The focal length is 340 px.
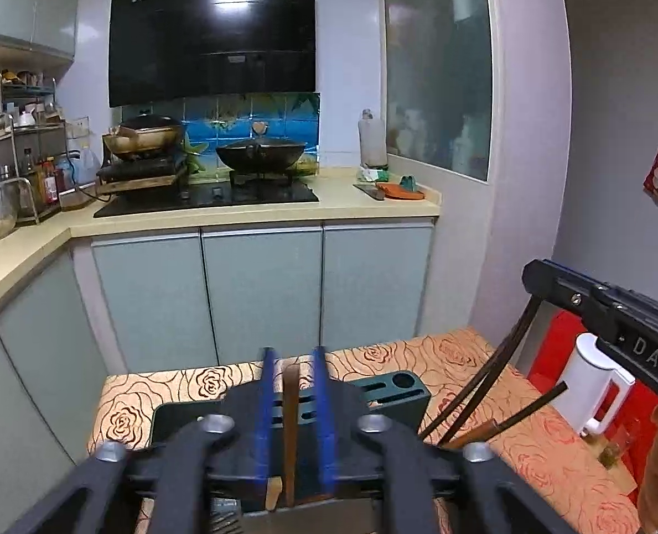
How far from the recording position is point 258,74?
3.842ft

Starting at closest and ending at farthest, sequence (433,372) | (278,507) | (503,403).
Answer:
(278,507) < (503,403) < (433,372)

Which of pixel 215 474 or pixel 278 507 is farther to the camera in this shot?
pixel 278 507

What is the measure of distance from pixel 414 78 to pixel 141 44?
1.072m

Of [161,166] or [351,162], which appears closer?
[161,166]

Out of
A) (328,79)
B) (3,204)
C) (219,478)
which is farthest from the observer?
(328,79)

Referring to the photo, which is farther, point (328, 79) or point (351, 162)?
point (351, 162)

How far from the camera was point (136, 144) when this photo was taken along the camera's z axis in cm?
93.8

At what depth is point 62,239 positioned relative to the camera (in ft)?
2.532

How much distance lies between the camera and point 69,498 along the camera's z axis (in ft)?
0.134

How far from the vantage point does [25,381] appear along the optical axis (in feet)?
1.754

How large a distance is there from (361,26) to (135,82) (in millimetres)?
1003

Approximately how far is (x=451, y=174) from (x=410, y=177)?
0.618ft

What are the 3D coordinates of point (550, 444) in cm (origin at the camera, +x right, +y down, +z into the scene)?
(31.7, 23.9, 35.2)

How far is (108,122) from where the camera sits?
116.9cm

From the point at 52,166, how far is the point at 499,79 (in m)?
1.567

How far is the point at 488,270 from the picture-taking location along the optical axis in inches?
34.93

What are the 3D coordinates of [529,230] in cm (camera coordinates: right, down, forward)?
(58.9, -10.7, 86.9)

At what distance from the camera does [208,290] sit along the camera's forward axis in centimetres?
102.0

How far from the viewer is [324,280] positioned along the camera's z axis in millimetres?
1098

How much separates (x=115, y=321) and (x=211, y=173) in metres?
0.753

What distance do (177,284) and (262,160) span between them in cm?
48.1

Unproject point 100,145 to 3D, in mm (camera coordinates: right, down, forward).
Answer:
(-980, -551, 1183)
